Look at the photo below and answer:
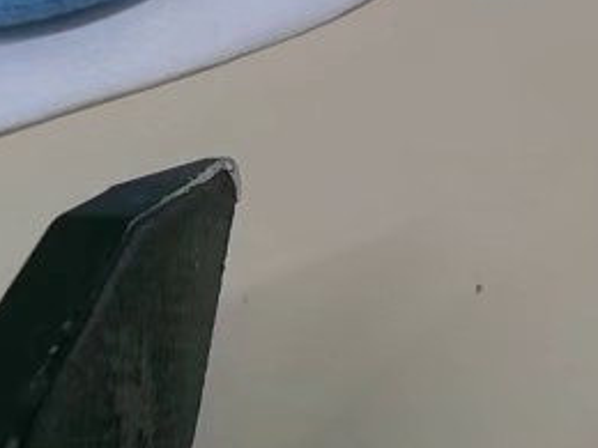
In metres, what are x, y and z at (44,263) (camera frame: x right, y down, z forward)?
(-0.019, 0.003, 0.075)

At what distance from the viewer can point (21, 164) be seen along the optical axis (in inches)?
6.68

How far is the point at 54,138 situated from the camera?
0.566ft

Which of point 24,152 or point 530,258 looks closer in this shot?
point 530,258

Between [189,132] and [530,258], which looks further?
[189,132]

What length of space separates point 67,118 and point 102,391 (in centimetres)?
11.3

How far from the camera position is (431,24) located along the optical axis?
6.93 inches

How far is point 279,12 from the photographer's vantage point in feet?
0.60

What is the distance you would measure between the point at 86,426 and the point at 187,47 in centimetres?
12.2

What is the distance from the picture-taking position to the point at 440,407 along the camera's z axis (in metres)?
0.12

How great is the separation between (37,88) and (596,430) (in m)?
0.12

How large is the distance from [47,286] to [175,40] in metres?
0.12

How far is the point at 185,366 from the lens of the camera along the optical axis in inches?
3.53

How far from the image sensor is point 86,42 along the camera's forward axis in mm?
186

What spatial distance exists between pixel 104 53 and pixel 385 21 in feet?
0.18

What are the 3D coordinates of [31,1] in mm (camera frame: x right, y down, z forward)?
(-53, -45, 187)

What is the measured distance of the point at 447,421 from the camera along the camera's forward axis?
0.385 feet

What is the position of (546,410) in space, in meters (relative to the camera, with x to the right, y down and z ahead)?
(0.031, 0.024, 0.117)

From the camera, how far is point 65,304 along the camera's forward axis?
0.231 feet

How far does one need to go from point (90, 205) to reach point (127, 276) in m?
0.01
